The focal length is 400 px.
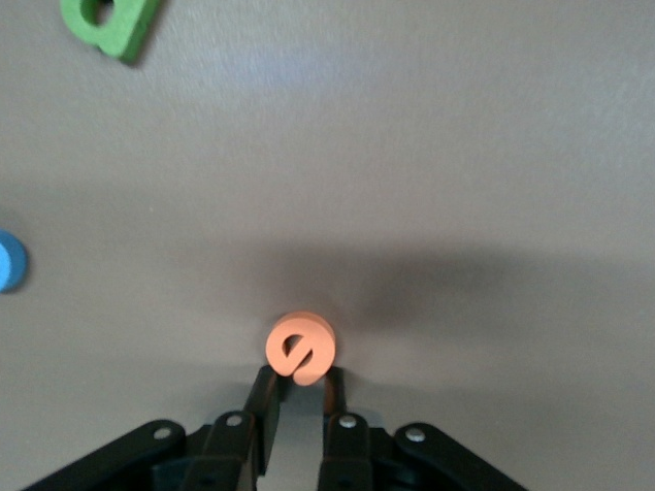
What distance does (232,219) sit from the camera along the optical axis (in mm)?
146

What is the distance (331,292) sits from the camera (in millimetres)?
150

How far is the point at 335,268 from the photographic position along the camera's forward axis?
5.83 inches

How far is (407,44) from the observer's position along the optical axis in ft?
0.44

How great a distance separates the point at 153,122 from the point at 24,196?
0.188ft

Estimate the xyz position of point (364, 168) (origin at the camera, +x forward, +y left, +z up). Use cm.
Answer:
(14.1, -1.3, 2.7)

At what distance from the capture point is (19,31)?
0.14 meters

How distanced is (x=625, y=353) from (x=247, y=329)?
145mm

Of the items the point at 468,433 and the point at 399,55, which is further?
the point at 468,433

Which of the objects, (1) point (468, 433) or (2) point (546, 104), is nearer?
(2) point (546, 104)

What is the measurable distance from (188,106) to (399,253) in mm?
91

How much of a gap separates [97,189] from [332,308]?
0.319 feet

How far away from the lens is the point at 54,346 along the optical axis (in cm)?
15.8

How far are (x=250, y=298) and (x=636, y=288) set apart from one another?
0.14 m

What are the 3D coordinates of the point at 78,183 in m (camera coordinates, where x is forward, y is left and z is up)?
(0.146, 0.091, 0.023)

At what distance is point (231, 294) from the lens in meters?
0.15

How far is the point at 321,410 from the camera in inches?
6.29

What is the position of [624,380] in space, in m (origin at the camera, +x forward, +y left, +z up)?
(0.151, -0.115, -0.052)

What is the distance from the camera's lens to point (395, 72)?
0.441ft

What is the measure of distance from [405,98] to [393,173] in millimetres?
26
